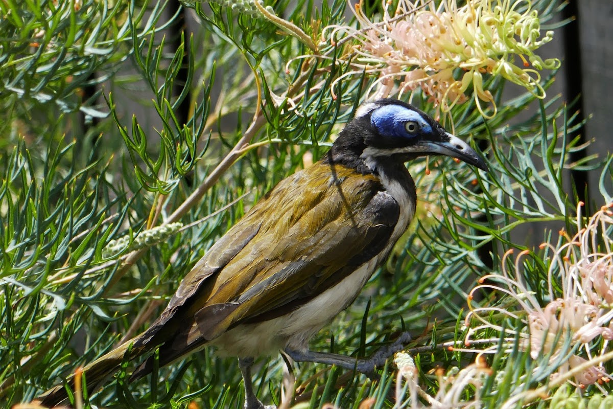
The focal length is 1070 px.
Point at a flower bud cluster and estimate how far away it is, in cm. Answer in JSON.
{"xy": [140, 240], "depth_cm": 49.1}
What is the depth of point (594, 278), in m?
0.452
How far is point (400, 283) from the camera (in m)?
0.601
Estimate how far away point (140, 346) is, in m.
0.533
